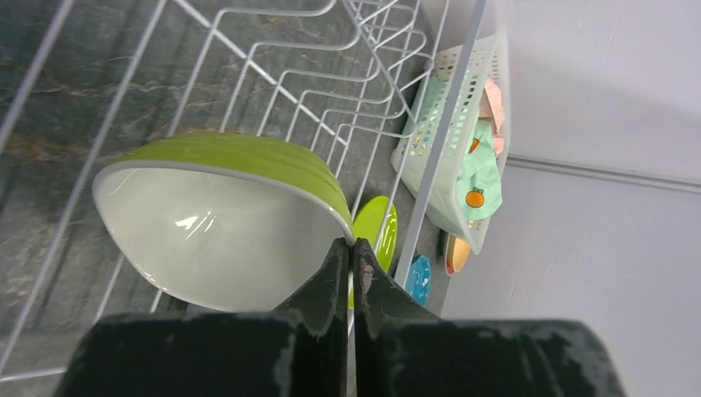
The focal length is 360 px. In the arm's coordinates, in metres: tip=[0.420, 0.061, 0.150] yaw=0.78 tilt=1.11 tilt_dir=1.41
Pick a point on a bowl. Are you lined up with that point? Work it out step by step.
Bowl: at (222, 207)
Where the gripper would land, going straight down: (238, 213)
Offset right in the picture ≈ -0.004 m
Offset up in the picture ≈ 0.004 m
Picture right, in the arm's axes = (cos(yaw), sin(yaw)) = (cos(0.78), sin(0.78)) = (0.711, 0.703)
Picture up, in the arm's axes = (-sin(yaw), cos(yaw)) = (-0.703, 0.711)
Move = offset right × picture right + offset up × picture up = -0.004 × (0.711, 0.703) + 0.004 × (-0.703, 0.711) = (-0.006, 0.000) m
New position = tip + move = (0.420, 0.061) + (-0.006, 0.000) = (0.414, 0.061) m
Length of the move = √((-0.006)² + 0.000²) = 0.006 m
Lined up (within 0.02 m)? 0.006 < 0.02, so yes
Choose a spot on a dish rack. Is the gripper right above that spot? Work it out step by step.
Dish rack: at (329, 121)
Where the gripper would land, going straight down: (238, 213)
Offset right in the picture ≈ 0.182 m
Offset up in the picture ≈ 0.024 m
Picture right, in the arm's axes = (cos(yaw), sin(yaw)) = (cos(0.78), sin(0.78)) = (0.711, 0.703)
Picture up, in the arm's axes = (-sin(yaw), cos(yaw)) = (-0.703, 0.711)
Move = offset right × picture right + offset up × picture up = 0.182 × (0.711, 0.703) + 0.024 × (-0.703, 0.711) = (0.113, 0.145) m
New position = tip + move = (0.420, 0.061) + (0.113, 0.145) = (0.533, 0.206) m
Length of the move = √(0.113² + 0.145²) = 0.184 m
Lined up (within 0.02 m)? 0.184 ≥ 0.02, so no
